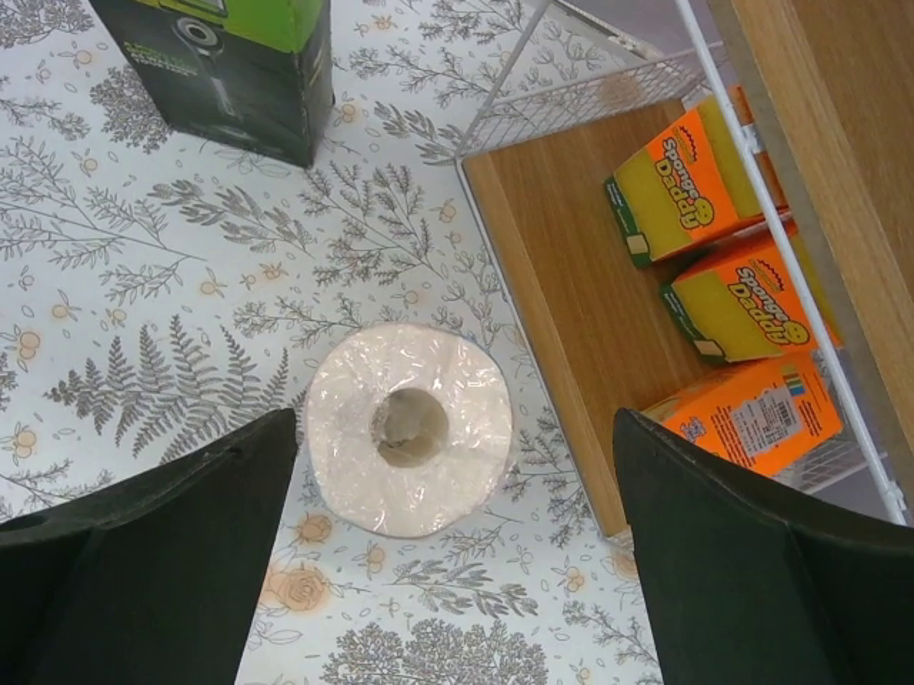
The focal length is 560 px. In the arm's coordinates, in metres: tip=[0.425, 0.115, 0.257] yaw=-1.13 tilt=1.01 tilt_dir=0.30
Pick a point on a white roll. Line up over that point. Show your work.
White roll: at (407, 417)
Spot straight below the gripper: (396, 418)
Gap right in the image ≈ 0.006 m
Gap up in the image ≈ 0.001 m
Image right, in the arm's axes = (cos(yaw), sin(yaw)) = (cos(-1.13), sin(-1.13)) = (0.427, -0.904)
Image up, in the arm's axes = (-sin(yaw), cos(yaw)) = (0.904, 0.427)
Move = gap right × image right + gap up × image up = 0.006 × (0.427, -0.904) + 0.001 × (0.904, 0.427) = (0.003, -0.005) m
New position = tip + move = (0.425, 0.115) + (0.003, -0.005) = (0.428, 0.110) m
Distance to move = √(0.003² + (-0.005)²) = 0.006 m
Lined up already (within 0.02 m)? 0.006 < 0.02, so yes
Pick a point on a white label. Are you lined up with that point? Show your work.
White label: at (766, 420)
Spot straight below the gripper: (396, 418)
Gap right in the image ≈ 0.256 m
Gap up in the image ≈ 0.000 m
Image right, in the arm's axes = (cos(yaw), sin(yaw)) = (cos(-1.13), sin(-1.13)) = (0.427, -0.904)
Image up, in the arm's axes = (-sin(yaw), cos(yaw)) = (0.904, 0.427)
Move = gap right × image right + gap up × image up = 0.256 × (0.427, -0.904) + 0.000 × (0.904, 0.427) = (0.109, -0.231) m
New position = tip + move = (0.425, 0.115) + (0.109, -0.231) = (0.534, -0.116) m
Distance to move = √(0.109² + (-0.231)²) = 0.255 m
Lined up (within 0.02 m)? 0.255 ≥ 0.02, so no
